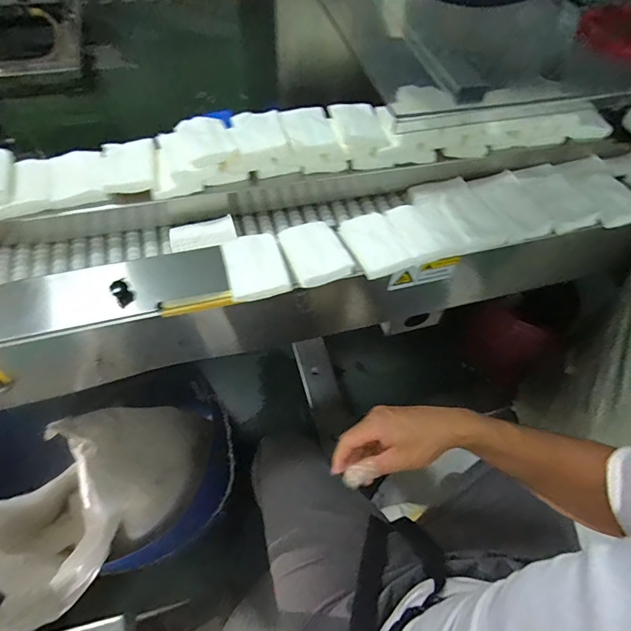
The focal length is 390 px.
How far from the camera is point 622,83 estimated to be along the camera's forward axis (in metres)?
0.550

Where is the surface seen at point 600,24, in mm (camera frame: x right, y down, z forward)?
(364, -373, 505)

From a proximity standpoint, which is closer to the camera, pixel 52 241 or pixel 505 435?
pixel 505 435

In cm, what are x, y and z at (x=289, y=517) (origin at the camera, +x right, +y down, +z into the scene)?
(-4.1, 31.7, 62.1)

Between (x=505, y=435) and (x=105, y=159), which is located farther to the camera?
(x=105, y=159)

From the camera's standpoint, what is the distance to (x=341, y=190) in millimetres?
720

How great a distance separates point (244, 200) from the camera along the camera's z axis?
70.9cm

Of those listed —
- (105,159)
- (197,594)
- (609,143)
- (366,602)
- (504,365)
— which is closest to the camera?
(366,602)

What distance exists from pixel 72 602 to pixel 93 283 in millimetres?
504

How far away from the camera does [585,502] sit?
42.6 cm

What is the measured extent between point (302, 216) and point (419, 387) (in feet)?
3.005

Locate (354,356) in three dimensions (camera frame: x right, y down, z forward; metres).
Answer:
(0.142, 0.149, 1.438)

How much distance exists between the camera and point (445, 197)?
0.620 meters

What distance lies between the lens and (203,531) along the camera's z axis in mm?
1023

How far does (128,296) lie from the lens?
49.8 centimetres

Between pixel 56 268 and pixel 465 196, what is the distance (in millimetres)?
639

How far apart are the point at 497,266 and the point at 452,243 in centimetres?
55.3

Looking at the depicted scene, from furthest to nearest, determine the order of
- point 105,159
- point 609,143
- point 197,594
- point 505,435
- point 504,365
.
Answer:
point 504,365, point 197,594, point 609,143, point 105,159, point 505,435

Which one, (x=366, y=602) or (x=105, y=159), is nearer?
(x=366, y=602)

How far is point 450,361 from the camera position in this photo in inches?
51.14

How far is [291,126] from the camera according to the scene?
622 mm

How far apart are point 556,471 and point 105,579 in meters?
1.005

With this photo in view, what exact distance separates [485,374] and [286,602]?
92.8 centimetres
